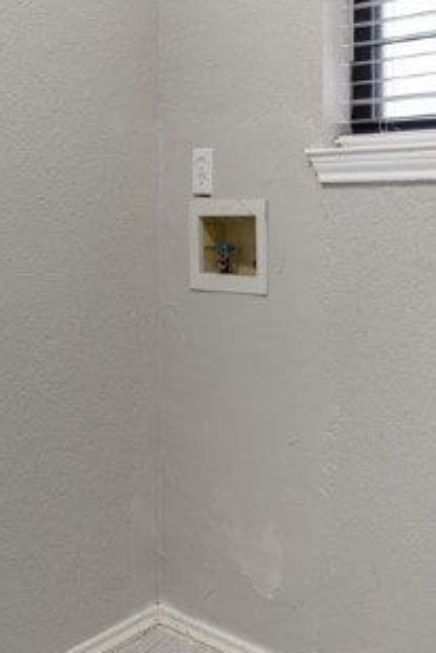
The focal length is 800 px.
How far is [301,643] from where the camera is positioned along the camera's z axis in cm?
192

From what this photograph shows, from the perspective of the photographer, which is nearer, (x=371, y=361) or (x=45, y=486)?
(x=371, y=361)

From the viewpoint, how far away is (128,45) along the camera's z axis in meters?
1.96

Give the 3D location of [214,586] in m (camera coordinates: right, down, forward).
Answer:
(0.01, 0.62, 2.10)

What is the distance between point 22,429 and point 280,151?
844 mm

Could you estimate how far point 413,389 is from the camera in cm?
161

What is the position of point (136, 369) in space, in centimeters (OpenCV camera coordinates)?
(-20, 10, 212)

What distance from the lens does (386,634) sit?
175 centimetres

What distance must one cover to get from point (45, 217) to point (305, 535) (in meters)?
0.93

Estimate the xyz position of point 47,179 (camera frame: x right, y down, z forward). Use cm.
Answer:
(-39, -35, 187)

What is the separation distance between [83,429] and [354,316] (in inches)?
29.0

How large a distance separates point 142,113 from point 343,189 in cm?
63

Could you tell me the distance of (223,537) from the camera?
206 centimetres

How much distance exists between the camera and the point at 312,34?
1.67 metres

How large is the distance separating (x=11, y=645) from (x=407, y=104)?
1463 millimetres

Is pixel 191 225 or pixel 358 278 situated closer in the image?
pixel 358 278

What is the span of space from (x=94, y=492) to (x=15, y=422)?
298 millimetres

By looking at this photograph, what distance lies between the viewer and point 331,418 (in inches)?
69.9

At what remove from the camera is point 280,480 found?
1.90 metres

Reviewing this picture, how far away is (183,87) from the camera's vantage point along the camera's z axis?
77.8 inches

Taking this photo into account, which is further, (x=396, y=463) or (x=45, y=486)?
(x=45, y=486)
